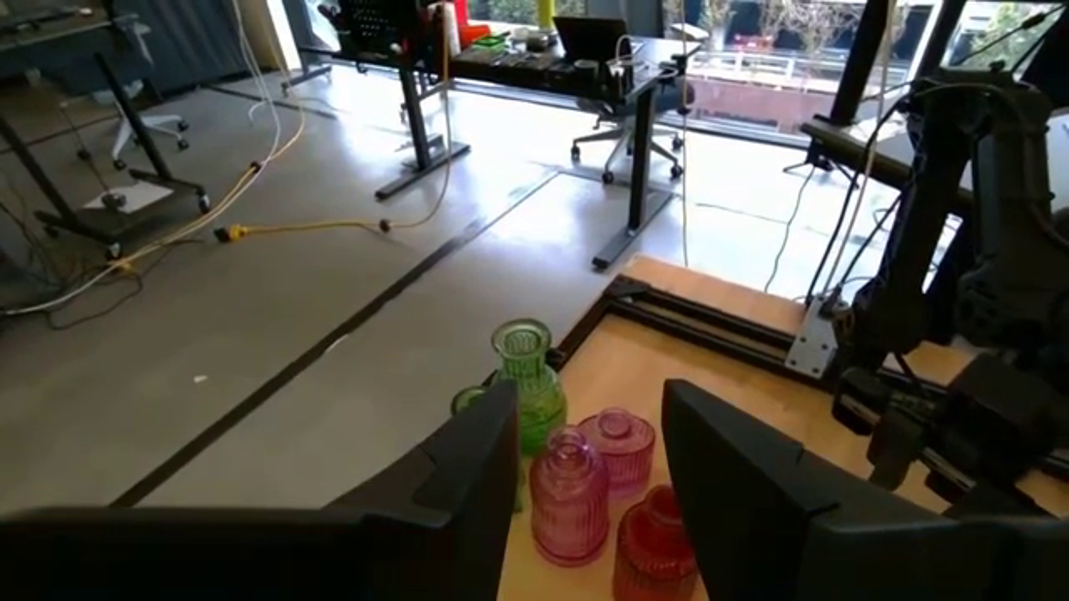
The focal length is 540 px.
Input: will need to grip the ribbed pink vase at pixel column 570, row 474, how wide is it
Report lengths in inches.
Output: 2.2 inches.
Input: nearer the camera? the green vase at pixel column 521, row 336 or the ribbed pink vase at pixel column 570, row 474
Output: The ribbed pink vase.
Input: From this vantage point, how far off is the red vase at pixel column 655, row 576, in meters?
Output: 0.359 meters.
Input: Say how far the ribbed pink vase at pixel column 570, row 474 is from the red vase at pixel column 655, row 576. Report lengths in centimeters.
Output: 8.6 centimeters.
